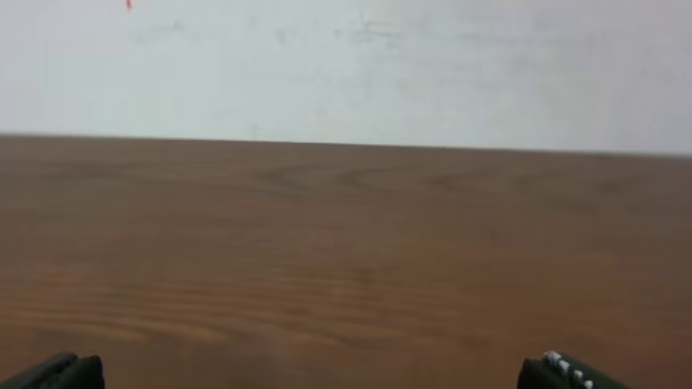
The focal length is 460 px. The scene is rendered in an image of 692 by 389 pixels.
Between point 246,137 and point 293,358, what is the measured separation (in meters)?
0.370

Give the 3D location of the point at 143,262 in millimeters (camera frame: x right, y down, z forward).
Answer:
(-173, 58, 377)

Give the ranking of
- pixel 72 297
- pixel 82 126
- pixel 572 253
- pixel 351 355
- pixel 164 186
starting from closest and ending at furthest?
pixel 351 355 < pixel 72 297 < pixel 572 253 < pixel 164 186 < pixel 82 126

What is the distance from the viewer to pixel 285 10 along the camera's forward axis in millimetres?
540

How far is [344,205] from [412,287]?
136mm

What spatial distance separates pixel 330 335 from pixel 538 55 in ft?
1.468

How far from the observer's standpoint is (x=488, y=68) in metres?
0.586

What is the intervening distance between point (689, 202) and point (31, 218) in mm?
701

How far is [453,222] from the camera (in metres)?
0.467

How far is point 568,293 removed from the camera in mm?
385

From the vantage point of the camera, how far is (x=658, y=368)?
32.1cm

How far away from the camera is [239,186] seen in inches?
19.76

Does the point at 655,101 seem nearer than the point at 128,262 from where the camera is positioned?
No

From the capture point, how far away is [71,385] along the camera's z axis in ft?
0.264

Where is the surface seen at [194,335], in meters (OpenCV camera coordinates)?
(-0.106, 0.099, 0.311)

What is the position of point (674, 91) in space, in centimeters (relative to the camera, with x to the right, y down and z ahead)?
(41.6, -13.0, 61.8)

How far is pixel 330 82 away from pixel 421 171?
15.8 cm

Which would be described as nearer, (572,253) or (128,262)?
(128,262)

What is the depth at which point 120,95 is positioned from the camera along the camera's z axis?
571 millimetres

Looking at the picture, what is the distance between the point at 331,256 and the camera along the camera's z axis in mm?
403

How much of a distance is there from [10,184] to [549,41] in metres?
0.643

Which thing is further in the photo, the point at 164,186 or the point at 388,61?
the point at 388,61

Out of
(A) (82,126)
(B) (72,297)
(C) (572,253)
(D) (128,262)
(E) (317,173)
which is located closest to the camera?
(B) (72,297)
